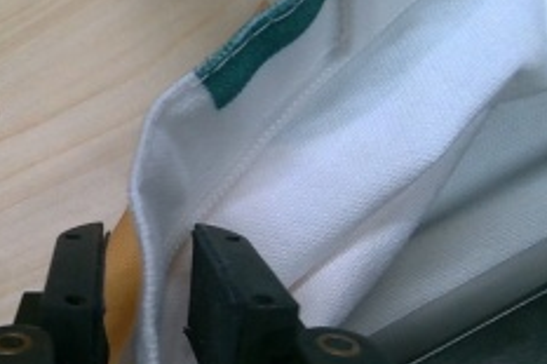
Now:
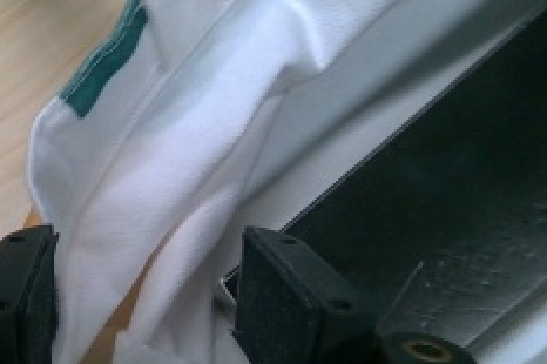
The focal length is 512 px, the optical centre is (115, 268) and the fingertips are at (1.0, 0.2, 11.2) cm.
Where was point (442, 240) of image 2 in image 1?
out of view
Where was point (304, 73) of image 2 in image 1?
[536, 83]
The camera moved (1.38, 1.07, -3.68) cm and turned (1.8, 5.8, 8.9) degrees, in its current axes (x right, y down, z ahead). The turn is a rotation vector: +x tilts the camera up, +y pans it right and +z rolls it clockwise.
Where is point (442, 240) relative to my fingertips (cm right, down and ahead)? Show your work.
In image 1: out of view, so can't triangulate
Estimated depth ≈ 12.1 cm
Right of the camera = (x - centre x) * depth / focal length = (442 - 115) * 12.1 / 512 = 7.7 cm
Down from the camera = (y - centre y) * depth / focal length = (240 - 268) * 12.1 / 512 = -0.7 cm
From the fingertips = (right, down, depth) - fingertips = (7.7, -0.7, 12.1) - (1.0, 0.2, 11.2) = (6.7, -0.9, 0.9) cm
Between the fingers? no
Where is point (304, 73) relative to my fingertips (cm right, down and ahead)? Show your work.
In image 1: (536, 83)
Lens distortion: small
Without the rotation = (536, 83) rotated by (-1.8, -5.8, -8.9) degrees = (423, 59)
Parallax in x = 423 - 304 = 119 px
Pixels from centre = 423 - 115 = 308 px
Depth = (focal length * move right - pixels from centre * move ahead) / parallax = (512 * 1.38 - 308 * (-3.68)) / 119 = (706.56 - (-1133.44)) / 119 = 1840 / 119 = 15.5 cm
Right of the camera = (x - centre x) * depth / focal length = (304 - 115) * 15.5 / 512 = 5.7 cm
Down from the camera = (y - centre y) * depth / focal length = (73 - 268) * 15.5 / 512 = -5.9 cm
From the fingertips = (right, down, depth) - fingertips = (5.7, -5.9, 15.5) - (1.0, 0.2, 11.2) = (4.7, -6.1, 4.3) cm
Between the fingers? no
